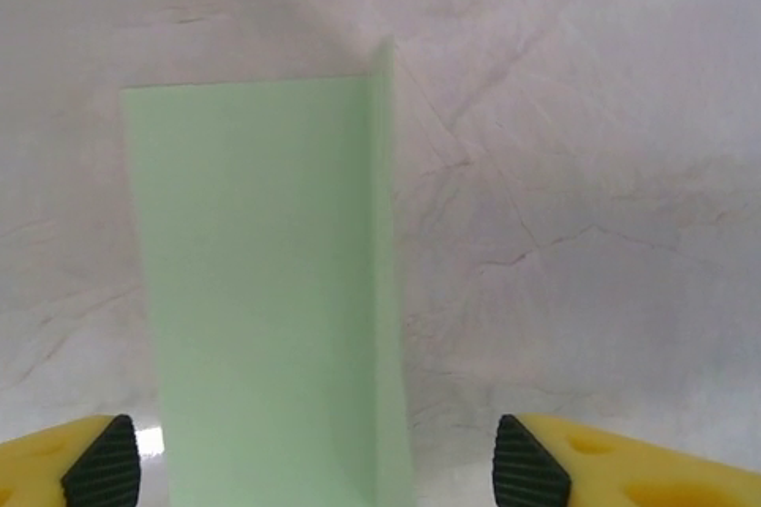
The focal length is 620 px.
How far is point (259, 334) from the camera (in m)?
0.233
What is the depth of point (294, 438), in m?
0.245
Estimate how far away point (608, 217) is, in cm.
29.9
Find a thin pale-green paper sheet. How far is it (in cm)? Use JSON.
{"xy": [261, 182], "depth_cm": 22.6}
